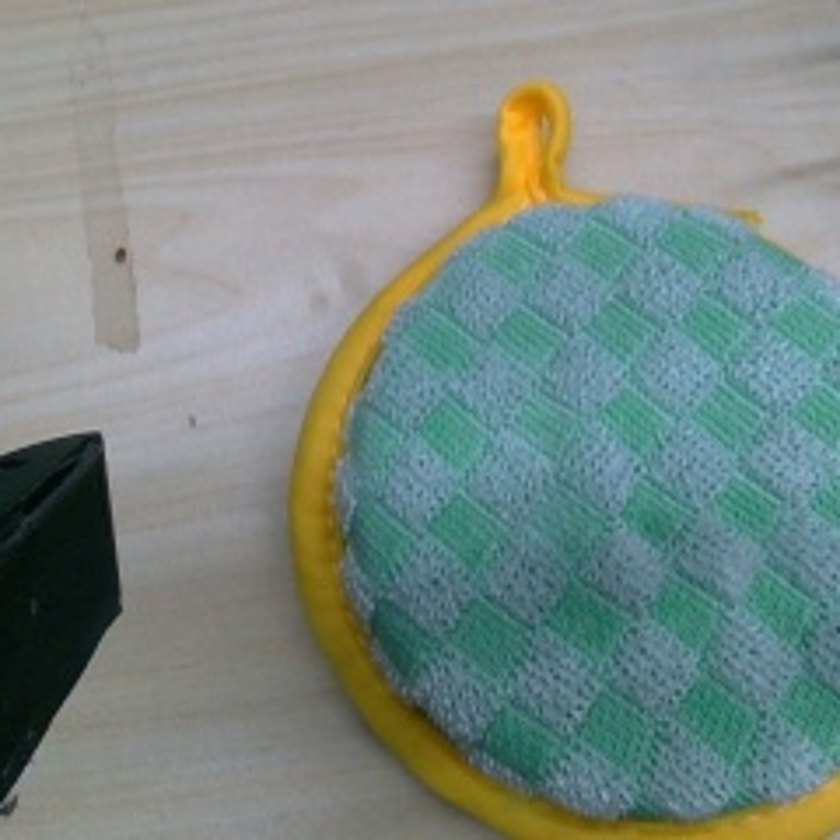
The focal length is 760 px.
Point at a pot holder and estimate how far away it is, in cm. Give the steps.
Position in the image: (610, 393)
Edge pixels: (453, 799), (817, 272)
Size in the image = sqrt((817 - 453)**2 + (799 - 272)**2) = 640 px
True size ~ 11.1 cm
Distance = focal length * true size / size in the image = 760 * 11.1 / 640 = 13.2 cm
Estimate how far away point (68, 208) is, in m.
0.172
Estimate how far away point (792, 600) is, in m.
0.119
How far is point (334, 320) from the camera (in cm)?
16.5
